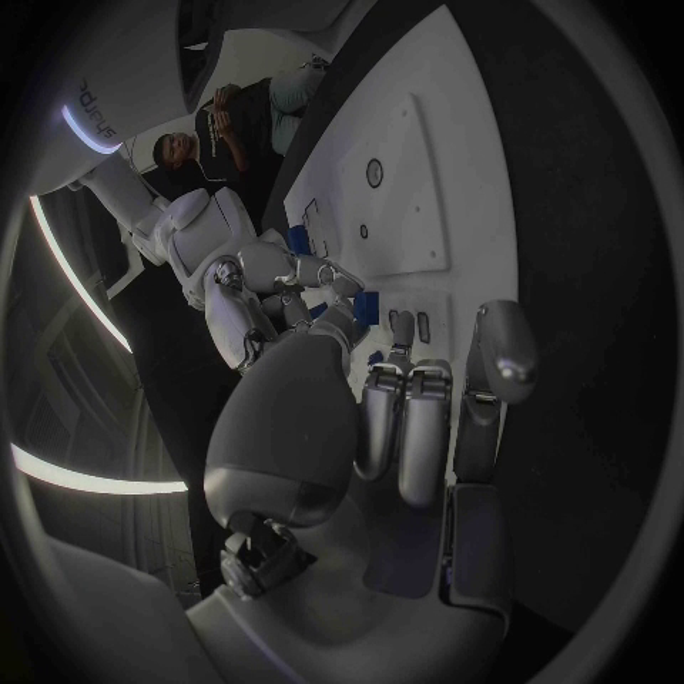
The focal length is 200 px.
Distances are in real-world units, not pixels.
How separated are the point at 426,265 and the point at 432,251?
11 millimetres

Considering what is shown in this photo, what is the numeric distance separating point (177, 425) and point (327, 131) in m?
1.608

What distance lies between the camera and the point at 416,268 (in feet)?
0.493

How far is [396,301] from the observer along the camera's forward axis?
7.21 inches

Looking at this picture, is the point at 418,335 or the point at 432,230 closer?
the point at 432,230

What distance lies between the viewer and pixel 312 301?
13.78 inches

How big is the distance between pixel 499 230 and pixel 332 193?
0.645 ft

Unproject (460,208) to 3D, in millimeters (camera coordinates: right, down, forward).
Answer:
(81, -75, 108)

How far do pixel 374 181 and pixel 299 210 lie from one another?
20.3cm

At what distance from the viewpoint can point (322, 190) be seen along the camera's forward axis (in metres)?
0.235

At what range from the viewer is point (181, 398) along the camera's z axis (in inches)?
41.47

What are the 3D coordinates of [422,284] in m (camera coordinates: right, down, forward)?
(0.068, -0.041, 0.159)

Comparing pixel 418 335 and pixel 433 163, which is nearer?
pixel 433 163

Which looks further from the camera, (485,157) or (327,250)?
(327,250)

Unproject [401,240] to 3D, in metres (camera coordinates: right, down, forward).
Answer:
(0.048, -0.071, 0.153)

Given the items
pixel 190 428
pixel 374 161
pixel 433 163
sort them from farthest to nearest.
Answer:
pixel 190 428, pixel 374 161, pixel 433 163

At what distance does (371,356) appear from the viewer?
249 mm

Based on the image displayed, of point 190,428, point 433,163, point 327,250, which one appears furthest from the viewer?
point 190,428

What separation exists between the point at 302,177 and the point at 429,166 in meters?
0.235

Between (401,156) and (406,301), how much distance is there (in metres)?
0.101

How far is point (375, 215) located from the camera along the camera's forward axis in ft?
0.546

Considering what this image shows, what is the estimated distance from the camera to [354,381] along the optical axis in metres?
0.337

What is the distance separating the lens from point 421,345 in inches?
6.84
